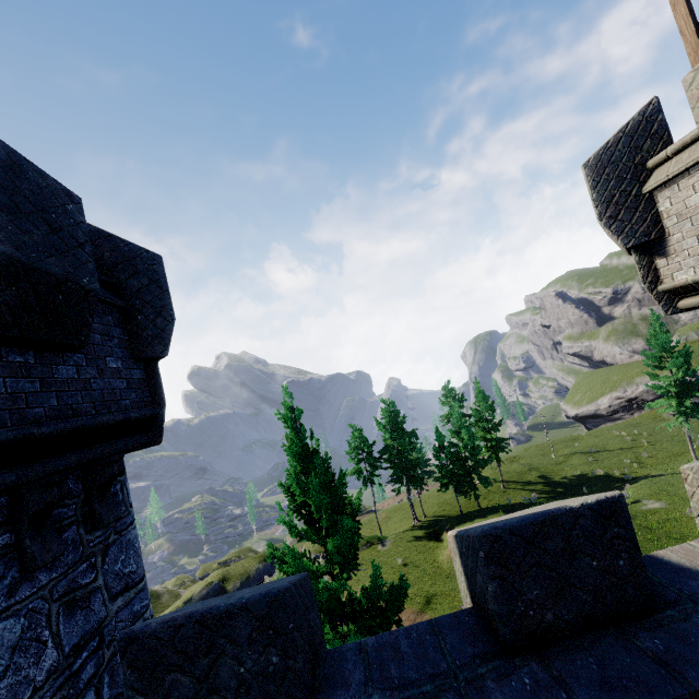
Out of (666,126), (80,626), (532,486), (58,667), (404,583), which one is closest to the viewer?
(58,667)

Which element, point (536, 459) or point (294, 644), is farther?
point (536, 459)

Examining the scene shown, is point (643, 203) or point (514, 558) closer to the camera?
point (514, 558)

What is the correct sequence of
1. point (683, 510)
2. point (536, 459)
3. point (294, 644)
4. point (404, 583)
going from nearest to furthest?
point (294, 644)
point (404, 583)
point (683, 510)
point (536, 459)

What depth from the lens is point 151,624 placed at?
9.11 feet

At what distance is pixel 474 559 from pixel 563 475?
47.8 m

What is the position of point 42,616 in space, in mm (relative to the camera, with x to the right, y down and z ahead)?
(-3093, 2686, 3516)

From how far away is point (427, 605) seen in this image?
2442 cm

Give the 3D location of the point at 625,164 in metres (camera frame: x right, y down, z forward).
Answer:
(4.86, -3.26, 6.16)

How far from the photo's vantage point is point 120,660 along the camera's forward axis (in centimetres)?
272

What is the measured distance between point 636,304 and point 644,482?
193 feet

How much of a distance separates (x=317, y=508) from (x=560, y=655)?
664 centimetres

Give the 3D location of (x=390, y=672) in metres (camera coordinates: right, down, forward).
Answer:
(0.35, 2.74, 2.97)

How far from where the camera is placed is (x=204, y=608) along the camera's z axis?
9.21 ft

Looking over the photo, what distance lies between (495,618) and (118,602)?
4658 millimetres

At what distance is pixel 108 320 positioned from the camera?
4.98m

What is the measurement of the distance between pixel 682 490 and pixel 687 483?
3466 cm

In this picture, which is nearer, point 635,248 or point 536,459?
point 635,248

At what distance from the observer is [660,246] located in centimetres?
605

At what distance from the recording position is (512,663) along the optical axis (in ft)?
9.11

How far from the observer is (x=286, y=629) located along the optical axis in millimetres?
2787

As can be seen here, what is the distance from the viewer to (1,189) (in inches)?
119

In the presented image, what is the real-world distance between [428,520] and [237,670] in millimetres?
38684
